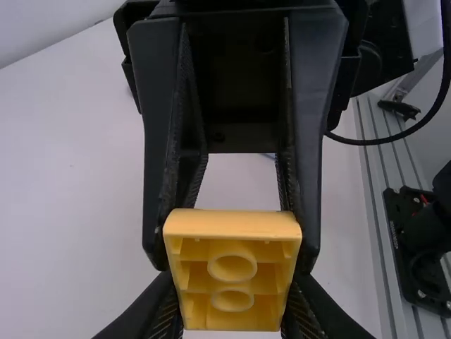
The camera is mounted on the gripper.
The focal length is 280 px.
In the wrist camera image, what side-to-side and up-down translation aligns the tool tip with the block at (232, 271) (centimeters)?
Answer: left: 0.0 cm / up: 1.5 cm
